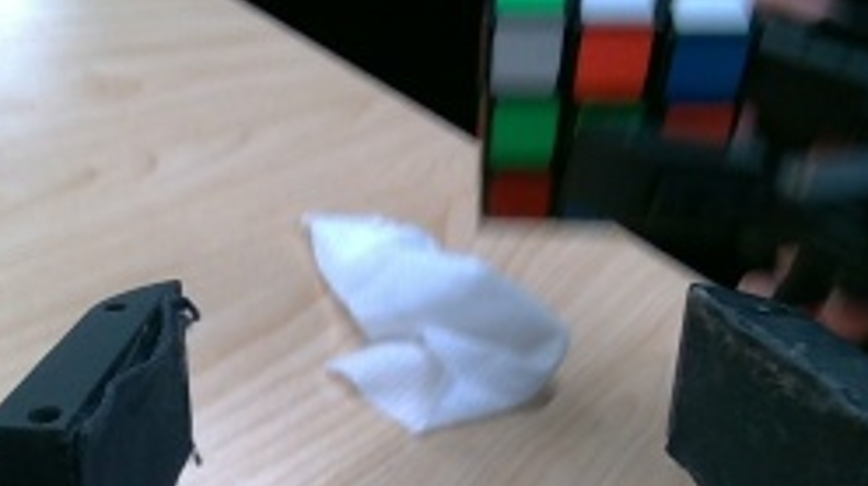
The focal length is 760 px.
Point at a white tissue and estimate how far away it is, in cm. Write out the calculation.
Position in the image: (456, 361)
Edges: (317, 258), (524, 400)
Span in the image = sqrt((524 - 317)^2 + (400 - 258)^2) = 251 px
Physical span: about 10.2 cm
Distance from the camera = focal length * physical span / span in the image = 760 * 10.2 / 251 = 30.9 cm
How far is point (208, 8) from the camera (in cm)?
51.9
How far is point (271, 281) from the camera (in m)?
0.303
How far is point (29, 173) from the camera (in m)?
0.307
